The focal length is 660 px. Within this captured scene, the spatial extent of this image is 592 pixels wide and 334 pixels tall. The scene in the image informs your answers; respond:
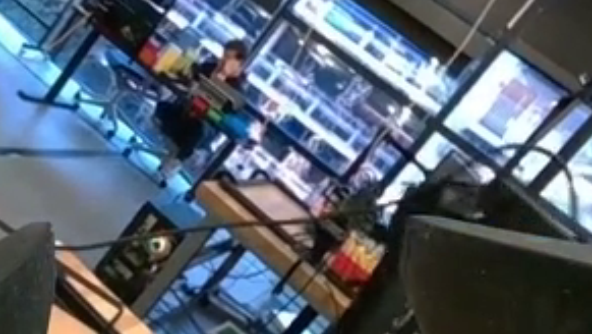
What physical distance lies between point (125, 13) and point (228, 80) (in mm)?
730

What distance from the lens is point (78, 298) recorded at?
2.805 feet

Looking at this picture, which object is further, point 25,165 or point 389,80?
point 389,80

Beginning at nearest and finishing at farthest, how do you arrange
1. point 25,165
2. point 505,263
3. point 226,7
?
1. point 505,263
2. point 25,165
3. point 226,7

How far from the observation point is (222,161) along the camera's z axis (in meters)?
3.865

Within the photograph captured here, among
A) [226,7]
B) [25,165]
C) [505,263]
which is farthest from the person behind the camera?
[226,7]

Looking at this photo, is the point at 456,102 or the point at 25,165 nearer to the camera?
the point at 25,165

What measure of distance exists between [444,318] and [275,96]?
3923 millimetres

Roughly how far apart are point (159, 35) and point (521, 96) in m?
2.143

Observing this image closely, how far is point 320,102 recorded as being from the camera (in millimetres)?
4010

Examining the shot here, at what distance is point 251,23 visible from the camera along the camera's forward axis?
156.93 inches

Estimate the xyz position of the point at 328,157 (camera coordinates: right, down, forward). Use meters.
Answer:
(0.172, -0.057, 4.001)

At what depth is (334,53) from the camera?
4043mm

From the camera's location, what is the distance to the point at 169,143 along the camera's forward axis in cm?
384.6

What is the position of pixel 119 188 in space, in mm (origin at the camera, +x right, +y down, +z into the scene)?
(-982, 121, 3557)

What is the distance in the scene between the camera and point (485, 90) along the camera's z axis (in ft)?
13.543

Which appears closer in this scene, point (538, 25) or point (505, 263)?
point (505, 263)

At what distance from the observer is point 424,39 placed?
409.6 cm

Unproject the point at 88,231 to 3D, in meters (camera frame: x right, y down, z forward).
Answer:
(-0.911, 0.285, 2.802)

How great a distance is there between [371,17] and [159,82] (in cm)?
132.8

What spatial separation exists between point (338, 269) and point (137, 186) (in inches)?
80.25

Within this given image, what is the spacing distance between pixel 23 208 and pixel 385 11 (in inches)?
98.66

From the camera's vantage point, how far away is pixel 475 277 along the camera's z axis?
8.9cm
